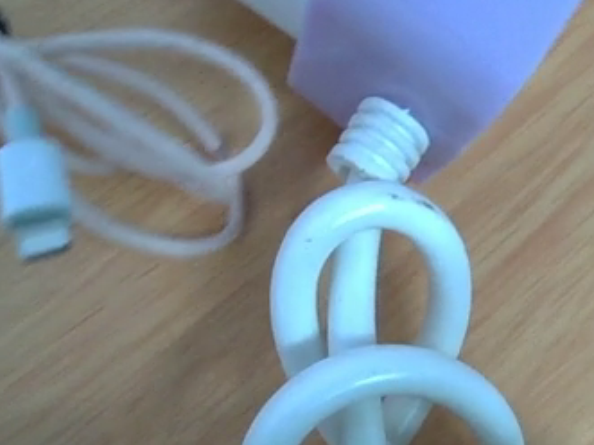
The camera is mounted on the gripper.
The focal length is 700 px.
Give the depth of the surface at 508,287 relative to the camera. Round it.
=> Somewhere near 13 cm.
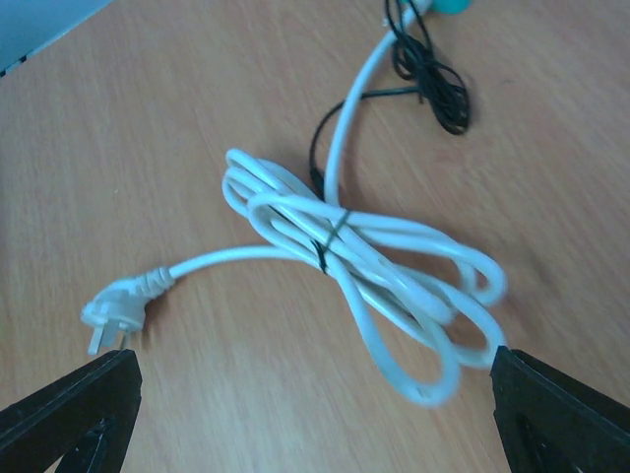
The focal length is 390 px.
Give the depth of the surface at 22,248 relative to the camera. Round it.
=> Somewhere near 30 cm.
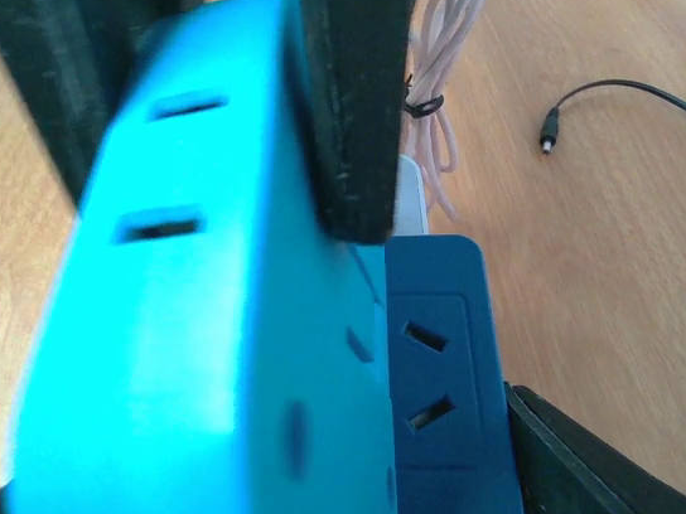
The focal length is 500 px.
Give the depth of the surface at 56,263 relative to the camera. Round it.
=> Somewhere near 21 cm.
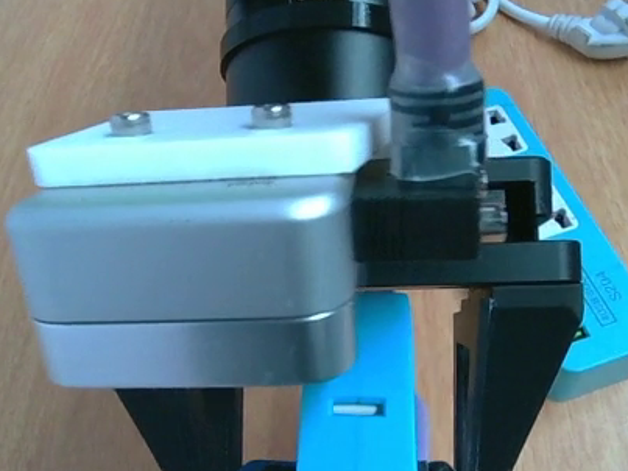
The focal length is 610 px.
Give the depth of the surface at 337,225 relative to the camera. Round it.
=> Somewhere near 7 cm.
